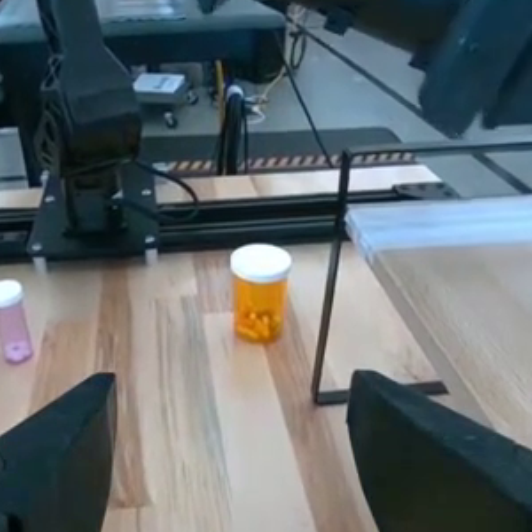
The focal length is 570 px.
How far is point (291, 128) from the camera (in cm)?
330.0
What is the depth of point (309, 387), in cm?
41.2
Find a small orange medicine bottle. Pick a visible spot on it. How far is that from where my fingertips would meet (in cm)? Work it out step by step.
Where the fingertips would meet: at (237, 395), depth ~ 10.9 cm
Small orange medicine bottle: at (258, 261), depth ~ 43.0 cm
Ahead = object depth - fingertip depth = 43.0 - 10.9 = 32.1 cm
Right of the fingertips ~ 4.7 cm
Down from the fingertips ~ -4.6 cm
Straight-line distance = sqrt(ahead**2 + right**2 + down**2) = sqrt(32.1**2 + 4.7**2 + (-4.6)**2) = 32.8 cm
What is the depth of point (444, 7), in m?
0.234
